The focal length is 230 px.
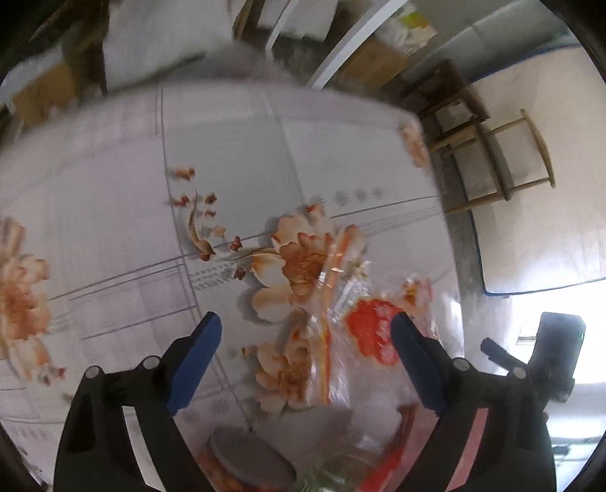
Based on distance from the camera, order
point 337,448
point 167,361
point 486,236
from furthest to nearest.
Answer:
1. point 486,236
2. point 337,448
3. point 167,361

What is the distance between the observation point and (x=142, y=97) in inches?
5.27

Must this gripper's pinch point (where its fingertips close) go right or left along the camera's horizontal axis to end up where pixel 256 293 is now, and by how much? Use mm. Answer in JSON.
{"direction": "left", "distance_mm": 33}

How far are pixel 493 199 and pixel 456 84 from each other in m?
0.62

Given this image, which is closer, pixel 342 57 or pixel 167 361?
pixel 167 361

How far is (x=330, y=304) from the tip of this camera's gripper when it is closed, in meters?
0.06

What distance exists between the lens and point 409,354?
85 mm

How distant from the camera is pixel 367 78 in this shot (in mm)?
941

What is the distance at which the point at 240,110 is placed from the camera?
6.73 inches

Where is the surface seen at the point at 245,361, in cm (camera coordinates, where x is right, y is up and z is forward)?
(-4.1, -7.7, 15.1)

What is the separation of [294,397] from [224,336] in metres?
0.08

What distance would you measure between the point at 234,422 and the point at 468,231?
1584 mm

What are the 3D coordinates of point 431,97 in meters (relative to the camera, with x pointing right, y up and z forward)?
(0.858, 1.055, 1.123)

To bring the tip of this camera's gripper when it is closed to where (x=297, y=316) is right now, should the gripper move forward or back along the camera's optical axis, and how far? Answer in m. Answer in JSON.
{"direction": "forward", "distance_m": 0.042}

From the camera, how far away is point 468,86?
2.494 ft

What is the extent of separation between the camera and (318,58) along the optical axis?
34.63 inches

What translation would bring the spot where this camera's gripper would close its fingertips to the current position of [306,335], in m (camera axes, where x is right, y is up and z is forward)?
(0.003, -0.027, 0.043)

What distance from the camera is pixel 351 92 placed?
3.034 feet

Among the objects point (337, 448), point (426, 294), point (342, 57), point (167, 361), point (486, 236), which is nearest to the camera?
point (167, 361)

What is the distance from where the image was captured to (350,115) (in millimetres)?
225

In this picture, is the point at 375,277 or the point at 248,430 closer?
the point at 248,430

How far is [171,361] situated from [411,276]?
22.8cm

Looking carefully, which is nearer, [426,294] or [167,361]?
[167,361]

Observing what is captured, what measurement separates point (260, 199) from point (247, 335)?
3.95 inches

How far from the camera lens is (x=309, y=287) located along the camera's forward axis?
0.18m

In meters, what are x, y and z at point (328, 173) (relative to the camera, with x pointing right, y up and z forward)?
(0.022, 0.073, 0.200)

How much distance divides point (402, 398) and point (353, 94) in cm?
120.2
